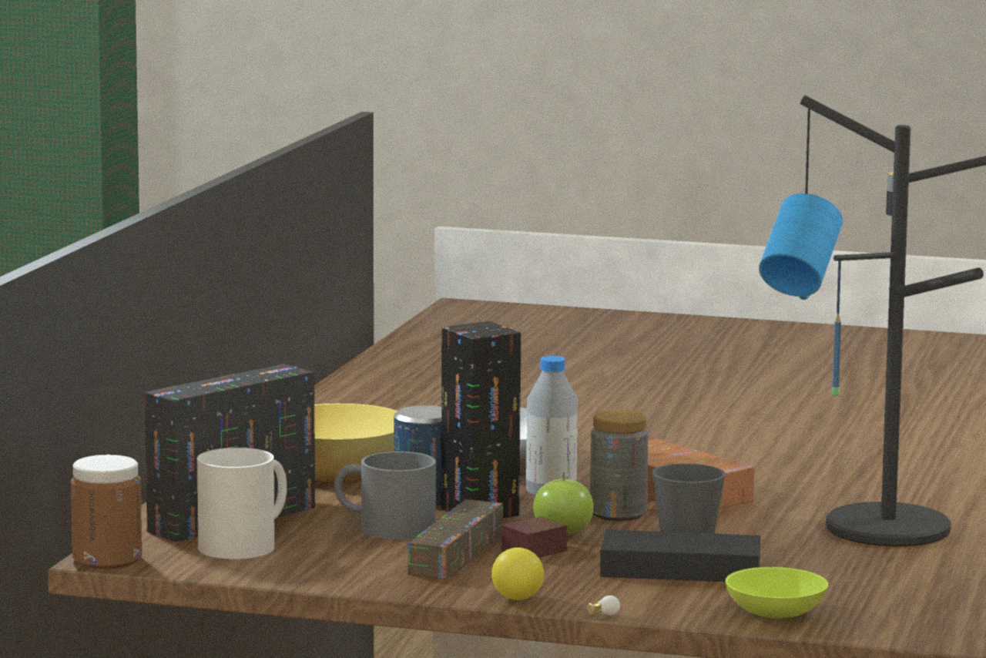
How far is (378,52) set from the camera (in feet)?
20.867

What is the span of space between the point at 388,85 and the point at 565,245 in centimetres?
163.9

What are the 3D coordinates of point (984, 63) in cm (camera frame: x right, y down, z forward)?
(110.3, -59.5, 693.3)

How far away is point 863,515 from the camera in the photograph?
11.990ft

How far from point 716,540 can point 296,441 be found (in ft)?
1.749

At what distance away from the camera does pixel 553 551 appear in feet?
11.601

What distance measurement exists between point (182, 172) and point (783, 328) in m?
1.910

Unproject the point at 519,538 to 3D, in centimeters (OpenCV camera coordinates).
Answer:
(3.0, 23.8, 351.9)

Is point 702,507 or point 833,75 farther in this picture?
point 833,75

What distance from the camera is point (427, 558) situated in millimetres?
3443

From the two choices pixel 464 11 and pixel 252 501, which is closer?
pixel 252 501

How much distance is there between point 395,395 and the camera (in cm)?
426.6

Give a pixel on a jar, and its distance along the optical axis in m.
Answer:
(618, 464), 3.650 m

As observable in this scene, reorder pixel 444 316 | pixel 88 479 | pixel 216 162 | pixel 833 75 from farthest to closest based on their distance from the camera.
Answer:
pixel 833 75 > pixel 216 162 > pixel 444 316 > pixel 88 479

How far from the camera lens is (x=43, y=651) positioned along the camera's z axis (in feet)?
12.356

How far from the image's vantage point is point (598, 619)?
3.306m

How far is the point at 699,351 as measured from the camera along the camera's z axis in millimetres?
4542

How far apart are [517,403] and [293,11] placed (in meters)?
2.749
